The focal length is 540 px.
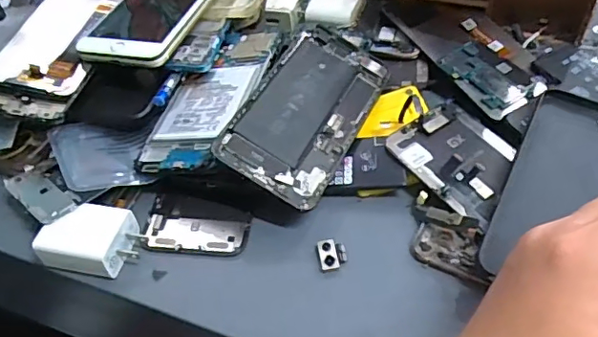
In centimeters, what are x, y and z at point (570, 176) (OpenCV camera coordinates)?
(17.2, 0.5, 34.1)

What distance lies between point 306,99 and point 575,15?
233 mm

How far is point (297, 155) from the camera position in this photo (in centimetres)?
35.7

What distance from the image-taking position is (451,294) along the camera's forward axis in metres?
0.316

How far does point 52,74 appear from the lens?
404mm

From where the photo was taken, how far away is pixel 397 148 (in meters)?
0.368

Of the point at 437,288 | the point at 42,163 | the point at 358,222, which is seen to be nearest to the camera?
the point at 437,288

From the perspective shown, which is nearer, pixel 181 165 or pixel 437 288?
pixel 437 288

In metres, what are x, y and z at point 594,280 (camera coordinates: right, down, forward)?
(0.117, 0.044, 0.213)

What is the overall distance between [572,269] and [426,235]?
4.96 inches

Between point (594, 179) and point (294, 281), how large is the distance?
7.82 inches

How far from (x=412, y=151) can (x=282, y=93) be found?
9.9 cm

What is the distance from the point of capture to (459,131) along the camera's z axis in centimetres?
37.5

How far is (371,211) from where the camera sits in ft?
1.174

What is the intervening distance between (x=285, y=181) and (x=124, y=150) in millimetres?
122

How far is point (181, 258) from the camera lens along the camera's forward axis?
345 millimetres

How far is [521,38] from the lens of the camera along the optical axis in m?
0.443

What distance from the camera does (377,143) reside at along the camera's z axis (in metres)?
0.376

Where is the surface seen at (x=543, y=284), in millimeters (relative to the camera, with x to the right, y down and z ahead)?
(101, 48, 222)

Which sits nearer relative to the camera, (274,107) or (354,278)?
(354,278)

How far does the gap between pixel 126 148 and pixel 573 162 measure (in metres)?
0.302

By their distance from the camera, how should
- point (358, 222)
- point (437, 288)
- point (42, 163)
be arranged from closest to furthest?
point (437, 288), point (358, 222), point (42, 163)
